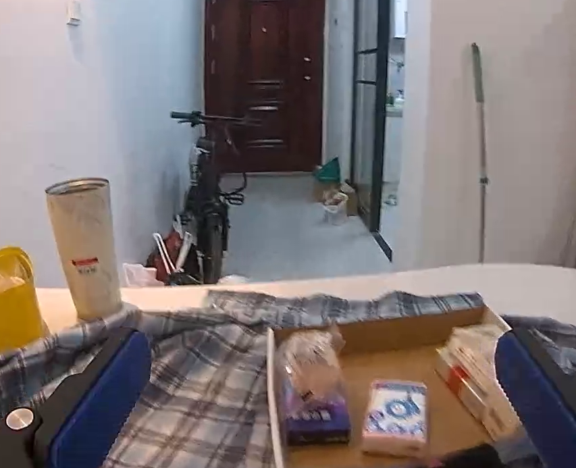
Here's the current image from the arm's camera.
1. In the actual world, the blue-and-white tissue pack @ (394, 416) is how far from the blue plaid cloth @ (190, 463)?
About 16.9 cm
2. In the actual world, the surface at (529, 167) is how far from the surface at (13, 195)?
About 190.6 cm
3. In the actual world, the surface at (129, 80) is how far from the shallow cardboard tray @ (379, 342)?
About 178.1 cm
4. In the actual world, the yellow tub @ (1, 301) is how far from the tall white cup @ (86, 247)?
About 12.4 cm
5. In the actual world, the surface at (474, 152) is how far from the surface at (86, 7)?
About 160.4 cm
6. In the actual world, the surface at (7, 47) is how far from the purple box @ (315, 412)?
About 103.3 cm
